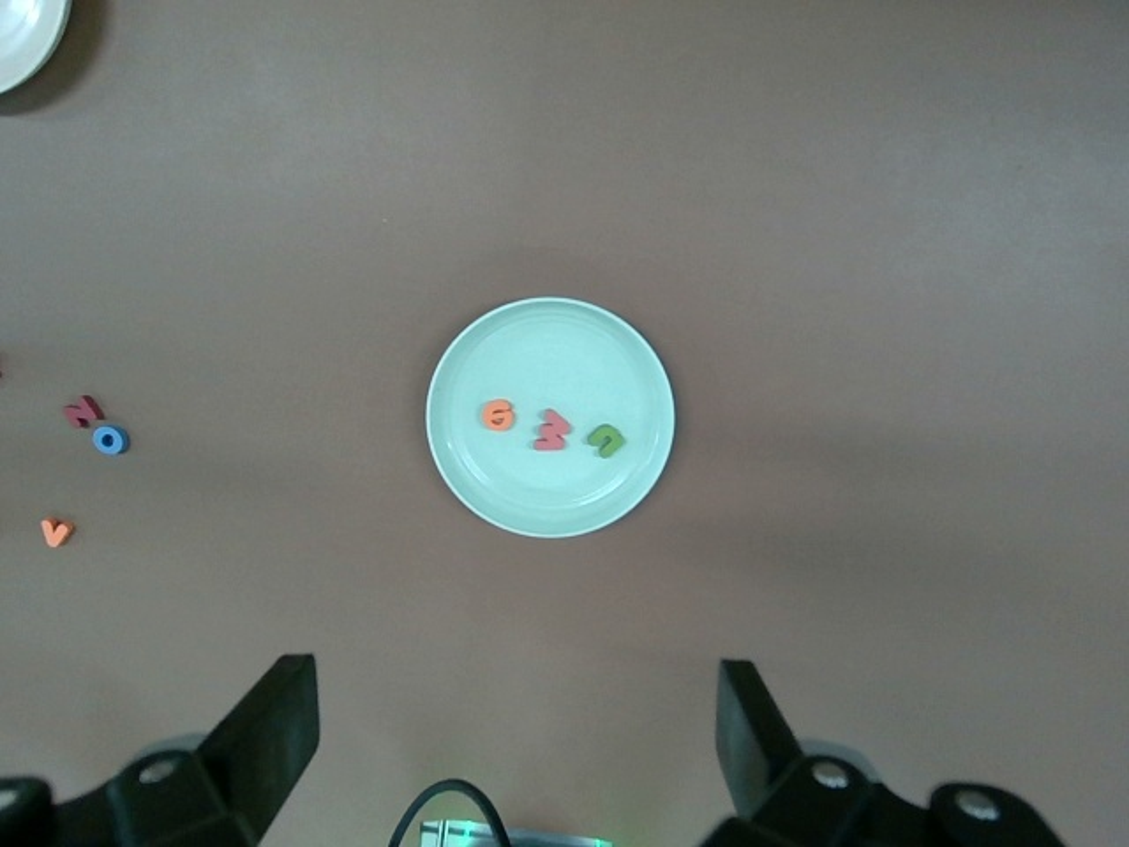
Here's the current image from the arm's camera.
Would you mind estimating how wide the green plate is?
199 millimeters
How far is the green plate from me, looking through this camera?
585 millimeters
